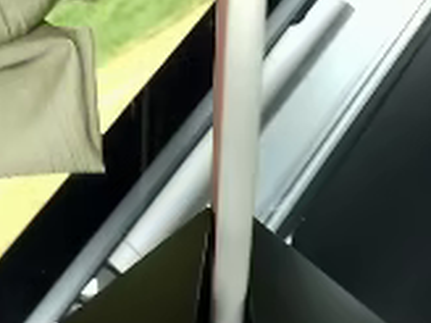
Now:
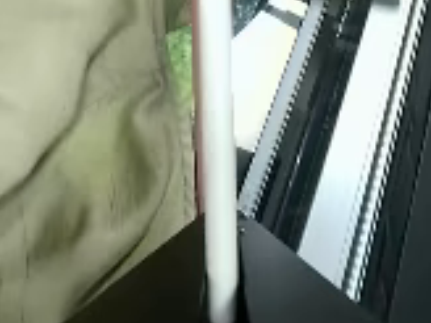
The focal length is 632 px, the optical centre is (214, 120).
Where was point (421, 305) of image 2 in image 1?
out of view
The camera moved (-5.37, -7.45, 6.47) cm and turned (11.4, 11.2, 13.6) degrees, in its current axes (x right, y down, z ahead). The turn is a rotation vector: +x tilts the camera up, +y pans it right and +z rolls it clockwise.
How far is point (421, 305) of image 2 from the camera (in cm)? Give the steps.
Match in image 1: out of view, so can't triangulate
Depth ≈ 34.3 cm
